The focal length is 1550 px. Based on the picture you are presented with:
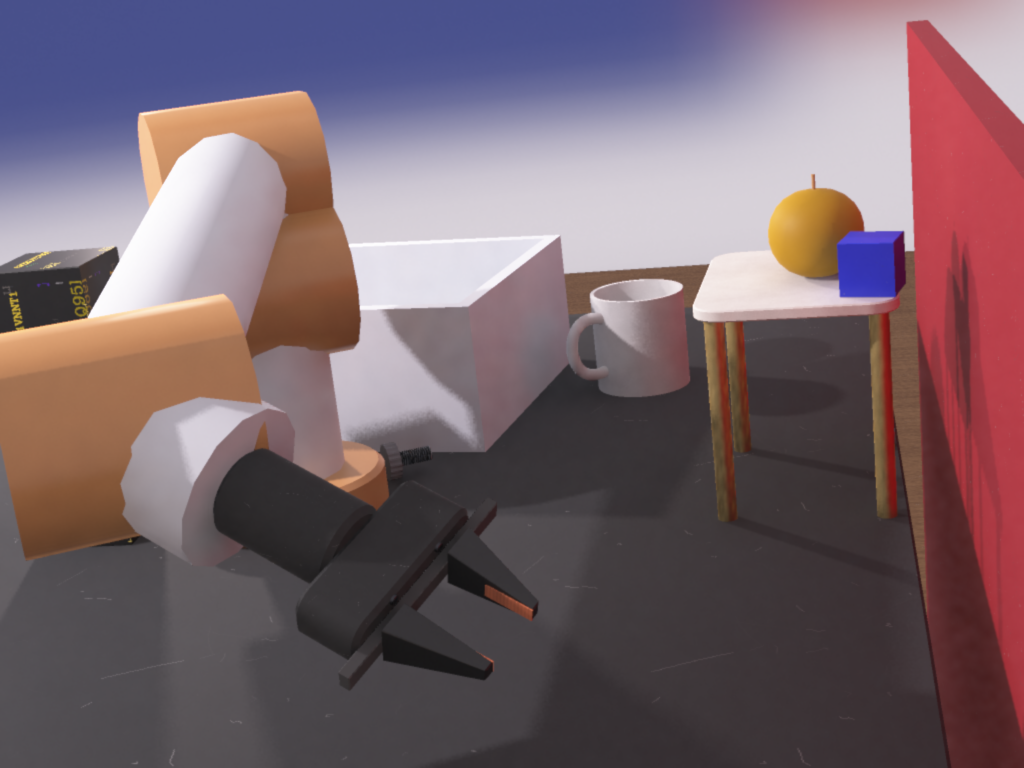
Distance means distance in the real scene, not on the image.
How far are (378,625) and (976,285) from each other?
45.0 cm

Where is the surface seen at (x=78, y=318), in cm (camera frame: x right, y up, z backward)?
(-30.1, 4.5, -107.8)

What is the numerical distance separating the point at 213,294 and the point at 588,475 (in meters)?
0.415

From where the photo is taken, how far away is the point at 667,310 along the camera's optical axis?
1323mm

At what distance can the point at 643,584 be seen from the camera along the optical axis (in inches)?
37.95

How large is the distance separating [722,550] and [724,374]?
0.115 metres

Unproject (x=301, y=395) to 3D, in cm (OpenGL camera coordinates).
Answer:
(-14.8, -0.8, -109.1)

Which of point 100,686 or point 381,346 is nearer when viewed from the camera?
point 100,686

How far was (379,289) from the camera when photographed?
4.929 ft

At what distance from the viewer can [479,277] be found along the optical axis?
1467 millimetres

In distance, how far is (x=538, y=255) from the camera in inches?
54.26

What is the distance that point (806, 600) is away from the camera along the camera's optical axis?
3.009ft

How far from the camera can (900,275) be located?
990mm

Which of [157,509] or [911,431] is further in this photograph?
[911,431]

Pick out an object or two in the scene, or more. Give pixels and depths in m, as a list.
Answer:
- block [871, 264]: 0.978 m

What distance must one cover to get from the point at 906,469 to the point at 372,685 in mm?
2883

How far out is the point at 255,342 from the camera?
1063 mm

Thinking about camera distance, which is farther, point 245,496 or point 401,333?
point 401,333
